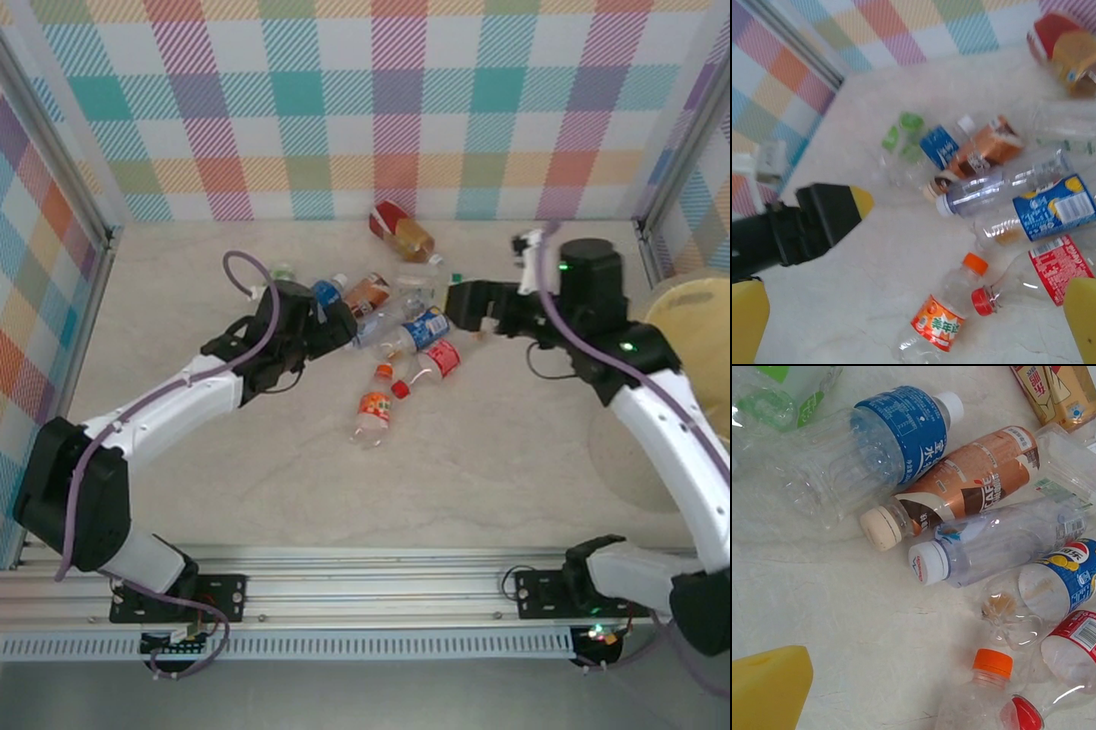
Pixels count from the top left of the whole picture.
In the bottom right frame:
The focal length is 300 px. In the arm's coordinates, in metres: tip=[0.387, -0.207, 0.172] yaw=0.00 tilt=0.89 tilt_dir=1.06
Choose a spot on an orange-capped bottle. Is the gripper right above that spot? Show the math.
Orange-capped bottle: at (986, 684)
Spot straight below the gripper: (852, 648)
Gap right in the image ≈ 0.093 m
Gap up in the image ≈ -0.028 m
Image right, in the arm's axes = (cos(yaw), sin(yaw)) = (cos(0.00), sin(0.00)) = (1.000, 0.000)
Image up, in the arm's axes = (-sin(yaw), cos(yaw)) = (0.000, 1.000)
Move = gap right × image right + gap up × image up = 0.093 × (1.000, 0.000) + (-0.028) × (0.000, 1.000) = (0.093, -0.028) m
New position = tip + move = (0.387, -0.207) + (0.093, -0.028) = (0.480, -0.235) m
Length of the move = √(0.093² + (-0.028)²) = 0.097 m
Lined up (within 0.02 m)? 0.097 ≥ 0.02, so no
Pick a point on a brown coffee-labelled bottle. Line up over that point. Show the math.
Brown coffee-labelled bottle: at (969, 487)
Spot straight below the gripper: (852, 648)
Gap right in the image ≈ 0.066 m
Gap up in the image ≈ 0.120 m
Image right, in the arm's axes = (cos(yaw), sin(yaw)) = (cos(0.00), sin(0.00)) = (1.000, 0.000)
Image up, in the arm's axes = (-sin(yaw), cos(yaw)) = (0.000, 1.000)
Move = gap right × image right + gap up × image up = 0.066 × (1.000, 0.000) + 0.120 × (0.000, 1.000) = (0.066, 0.120) m
New position = tip + move = (0.387, -0.207) + (0.066, 0.120) = (0.453, -0.087) m
Length of the move = √(0.066² + 0.120²) = 0.137 m
Already lined up (within 0.02 m)? 0.137 ≥ 0.02, so no
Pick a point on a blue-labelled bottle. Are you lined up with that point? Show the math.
Blue-labelled bottle: at (901, 427)
Spot straight below the gripper: (852, 648)
Gap right in the image ≈ 0.004 m
Gap up in the image ≈ 0.144 m
Image right, in the arm's axes = (cos(yaw), sin(yaw)) = (cos(0.00), sin(0.00)) = (1.000, 0.000)
Image up, in the arm's axes = (-sin(yaw), cos(yaw)) = (0.000, 1.000)
Move = gap right × image right + gap up × image up = 0.004 × (1.000, 0.000) + 0.144 × (0.000, 1.000) = (0.004, 0.144) m
New position = tip + move = (0.387, -0.207) + (0.004, 0.144) = (0.391, -0.063) m
Length of the move = √(0.004² + 0.144²) = 0.144 m
Lined up (within 0.02 m)? 0.144 ≥ 0.02, so no
